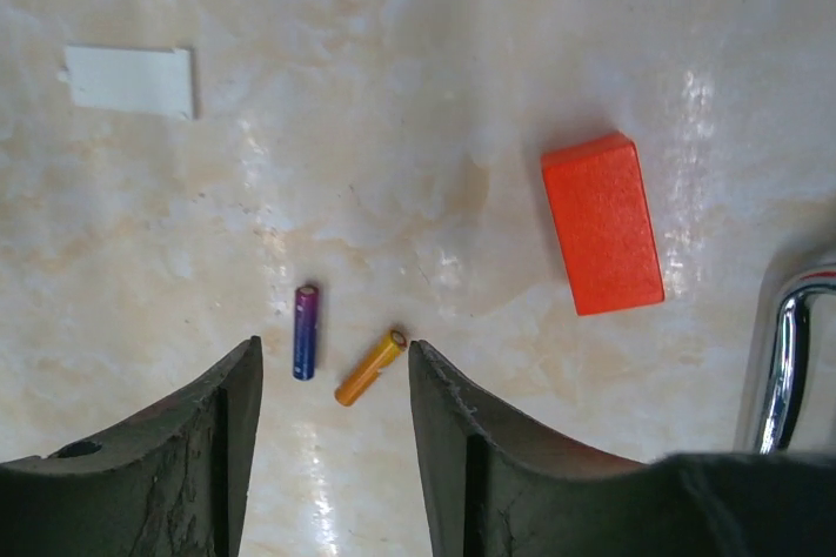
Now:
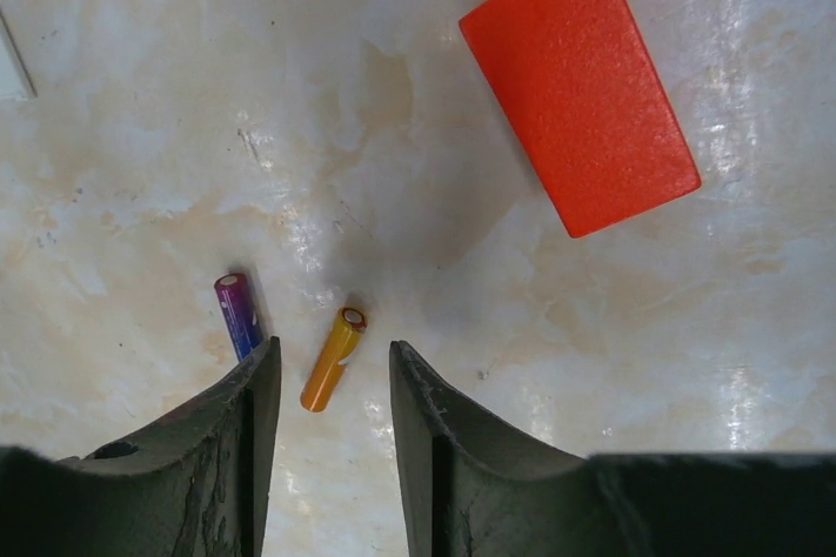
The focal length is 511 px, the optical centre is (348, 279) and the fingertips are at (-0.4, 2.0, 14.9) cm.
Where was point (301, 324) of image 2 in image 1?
[352, 335]
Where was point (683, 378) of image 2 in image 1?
[624, 428]
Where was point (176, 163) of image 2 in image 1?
[293, 195]
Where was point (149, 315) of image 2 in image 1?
[224, 303]
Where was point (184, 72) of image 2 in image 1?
[324, 135]
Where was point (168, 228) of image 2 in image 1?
[267, 240]
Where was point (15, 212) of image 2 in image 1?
[137, 197]
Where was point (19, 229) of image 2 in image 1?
[133, 211]
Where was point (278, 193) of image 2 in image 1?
[366, 235]
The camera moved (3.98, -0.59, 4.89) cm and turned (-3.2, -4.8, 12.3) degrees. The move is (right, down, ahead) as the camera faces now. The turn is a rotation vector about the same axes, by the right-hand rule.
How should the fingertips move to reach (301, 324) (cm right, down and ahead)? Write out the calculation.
Match in image 1: (352, 335)
Lens distortion: small
Corrected for the turn = (352, 335) rotated by (3.2, 4.8, -12.3) degrees = (403, 300)
Disparity in x = 403 - 301 = 102 px
Pixels from centre = 403 - 348 = 55 px
Depth = (focal length × move right - pixels from centre × move ahead) / disparity = (511 × 3.98 - 55 × 4.89) / 102 = (2033.78 - 268.95) / 102 = 1764.83 / 102 = 17.3 cm
Right of the camera = (x - centre x) × depth / focal length = (301 - 348) × 17.3 / 511 = -1.6 cm
Down from the camera = (y - centre y) × depth / focal length = (324 - 279) × 17.3 / 511 = 1.5 cm
Offset = (right, down, depth) - fingertips = (-1.6, 1.5, 17.3) - (-0.4, 2.0, 14.9) = (-1.2, -0.5, 2.4) cm
Is that point where the fingertips would close? no
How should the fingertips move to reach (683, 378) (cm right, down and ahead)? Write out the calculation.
Match in image 1: (624, 428)
Lens distortion: small
Corrected for the turn = (624, 428) rotated by (3.2, 4.8, -12.3) degrees = (702, 336)
Disparity in y = 336 - 378 = -42 px
Pixels from centre = 336 - 279 = 57 px
Depth = (focal length × move down - pixels from centre × move ahead) / disparity = (511 × (-0.59) - 57 × 4.89) / (-42) = (-301.49 - 278.73) / (-42) = -580.22 / (-42) = 13.8 cm
Right of the camera ≈ 9.2 cm
Down from the camera ≈ 2.7 cm
Offset = (right, down, depth) - fingertips = (9.2, 2.7, 13.8) - (-0.4, 2.0, 14.9) = (9.6, 0.7, -1.1) cm
Is that point where the fingertips would close? no
